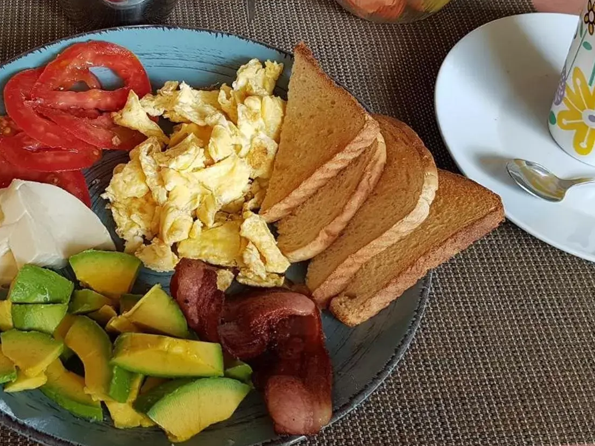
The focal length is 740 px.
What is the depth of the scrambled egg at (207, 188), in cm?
39.1
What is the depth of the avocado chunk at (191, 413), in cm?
30.6
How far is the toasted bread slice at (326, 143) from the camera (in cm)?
39.6
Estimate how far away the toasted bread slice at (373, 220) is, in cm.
37.0
